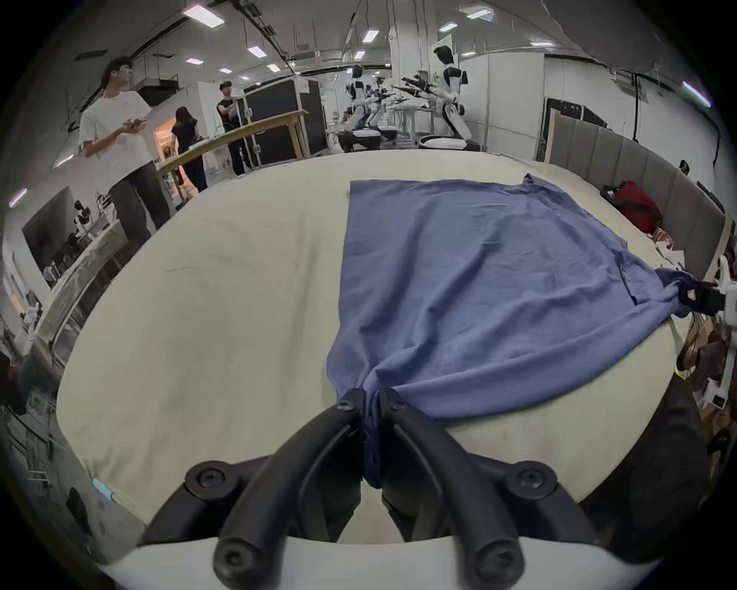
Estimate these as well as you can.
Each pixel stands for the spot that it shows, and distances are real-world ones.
Straight-line distance, the spot at (218,284) to the spot at (228,401): 183 mm.
The distance between the lens and the spot at (218,284) is 268 mm.
The spot at (228,401) has a depth from the camera of 155 mm.
The distance separating the spot at (341,183) and the spot at (324,377) is roughly 496 mm.
Between the spot at (222,293) and the spot at (350,321), the one closer to the camera is the spot at (350,321).
